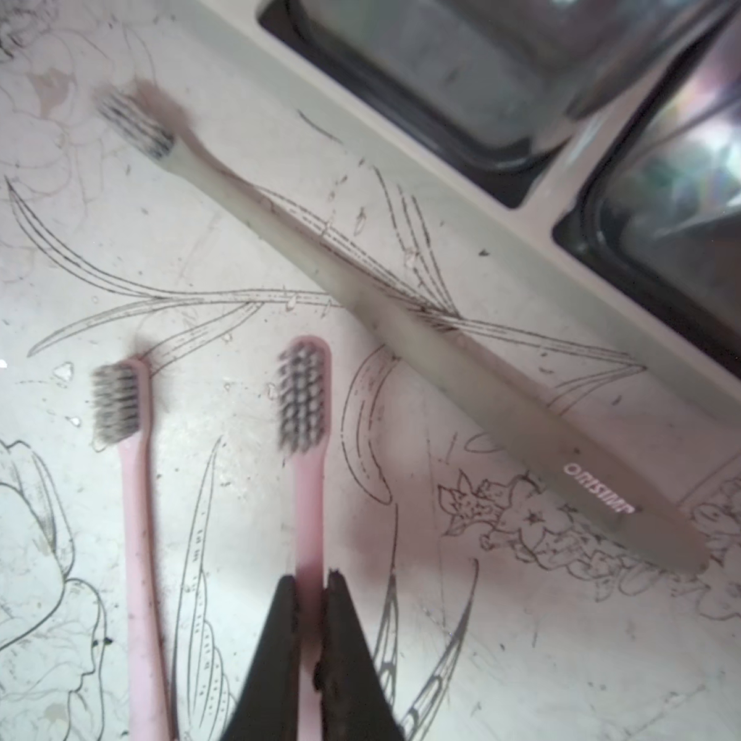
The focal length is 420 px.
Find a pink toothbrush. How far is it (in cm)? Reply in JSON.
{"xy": [304, 410], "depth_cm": 8.3}
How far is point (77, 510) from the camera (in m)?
0.129
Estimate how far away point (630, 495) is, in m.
0.100
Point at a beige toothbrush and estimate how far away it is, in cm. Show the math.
Location: (397, 313)
Opposite edges: (123, 92), (701, 569)
Size in the image = √((701 - 123)² + (569 - 92)²) = 749 px
Real size ≈ 18.6 cm
Depth = focal length × real size / size in the image = 420 × 18.6 / 749 = 10.4 cm
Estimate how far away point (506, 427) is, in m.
0.105
